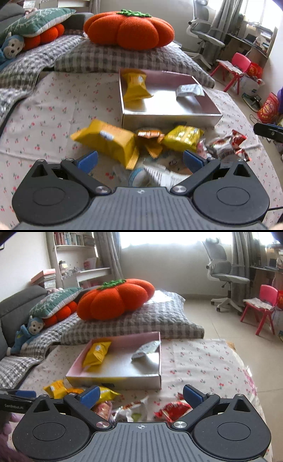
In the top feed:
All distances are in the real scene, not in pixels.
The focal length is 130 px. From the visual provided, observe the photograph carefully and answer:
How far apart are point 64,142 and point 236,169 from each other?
0.26 m

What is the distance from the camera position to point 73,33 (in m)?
0.60

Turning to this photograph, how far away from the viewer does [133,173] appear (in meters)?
0.18

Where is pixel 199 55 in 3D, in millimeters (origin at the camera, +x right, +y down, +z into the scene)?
(889, -973, 1663)

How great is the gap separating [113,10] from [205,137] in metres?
2.20

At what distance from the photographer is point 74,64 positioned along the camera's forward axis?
37.0 centimetres

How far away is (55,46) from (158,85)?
49.1 centimetres

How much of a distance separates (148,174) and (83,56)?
0.40 metres

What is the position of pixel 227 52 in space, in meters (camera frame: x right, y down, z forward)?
(1.509, -1.171, 1.678)

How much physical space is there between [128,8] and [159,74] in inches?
77.20

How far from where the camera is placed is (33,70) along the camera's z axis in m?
0.29

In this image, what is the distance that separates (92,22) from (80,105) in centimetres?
35.1

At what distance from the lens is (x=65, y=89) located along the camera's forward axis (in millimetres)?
331

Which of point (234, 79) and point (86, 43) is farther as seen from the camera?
point (234, 79)

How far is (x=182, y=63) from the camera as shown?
45.7cm

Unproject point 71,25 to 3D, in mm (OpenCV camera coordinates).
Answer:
(-430, -587, 572)

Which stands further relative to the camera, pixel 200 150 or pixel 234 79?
pixel 234 79

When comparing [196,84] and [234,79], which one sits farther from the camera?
[234,79]

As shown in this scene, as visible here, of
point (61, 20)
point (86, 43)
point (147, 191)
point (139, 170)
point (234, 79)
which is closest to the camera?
point (147, 191)

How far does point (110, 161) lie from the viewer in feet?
0.71

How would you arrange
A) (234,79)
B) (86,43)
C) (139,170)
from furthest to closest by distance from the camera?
(234,79), (86,43), (139,170)

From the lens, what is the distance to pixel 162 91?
390 mm

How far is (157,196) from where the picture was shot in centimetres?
5.5
